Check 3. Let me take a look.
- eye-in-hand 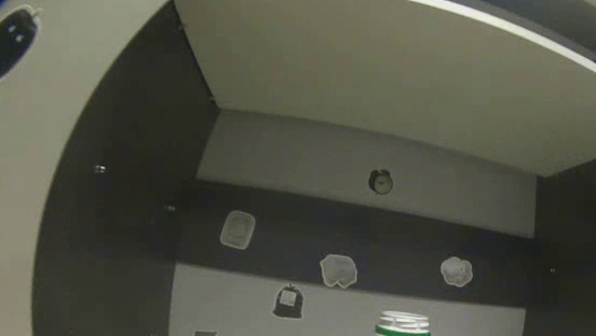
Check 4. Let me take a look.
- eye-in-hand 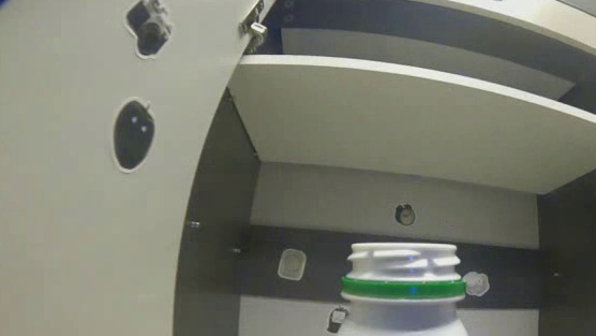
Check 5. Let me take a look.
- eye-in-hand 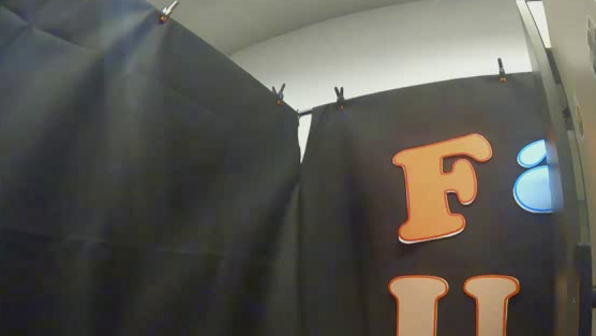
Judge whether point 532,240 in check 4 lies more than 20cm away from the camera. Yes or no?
Yes.
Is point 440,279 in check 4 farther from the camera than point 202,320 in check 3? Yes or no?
No.
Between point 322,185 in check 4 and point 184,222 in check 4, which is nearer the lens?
Point 184,222 in check 4.
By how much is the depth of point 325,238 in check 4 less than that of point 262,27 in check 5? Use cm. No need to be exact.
196cm.
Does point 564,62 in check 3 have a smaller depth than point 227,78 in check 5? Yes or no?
Yes.
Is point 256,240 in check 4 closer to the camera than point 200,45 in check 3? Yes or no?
No.
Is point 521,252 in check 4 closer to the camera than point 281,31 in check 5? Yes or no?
Yes.
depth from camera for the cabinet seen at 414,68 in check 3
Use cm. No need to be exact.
~31cm.
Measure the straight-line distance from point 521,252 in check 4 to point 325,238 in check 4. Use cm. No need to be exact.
~33cm.
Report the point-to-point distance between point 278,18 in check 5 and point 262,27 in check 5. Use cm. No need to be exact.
~16cm.
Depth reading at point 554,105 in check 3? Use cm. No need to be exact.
~28cm.
